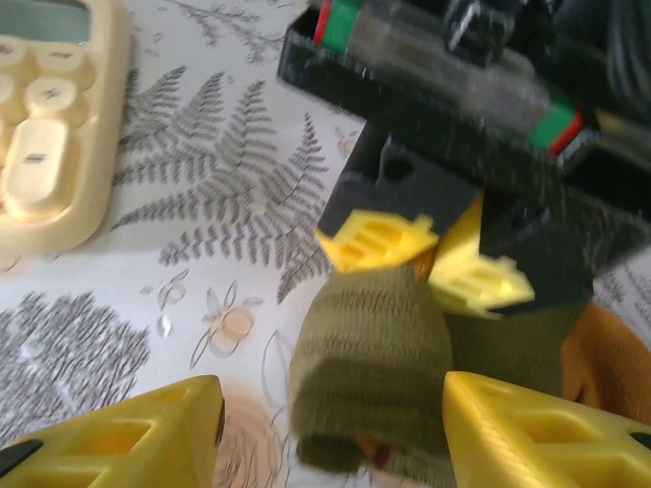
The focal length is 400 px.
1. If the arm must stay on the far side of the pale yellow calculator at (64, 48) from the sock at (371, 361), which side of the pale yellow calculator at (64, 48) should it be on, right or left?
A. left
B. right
A
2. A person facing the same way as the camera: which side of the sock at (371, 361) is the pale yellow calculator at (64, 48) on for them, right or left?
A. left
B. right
A
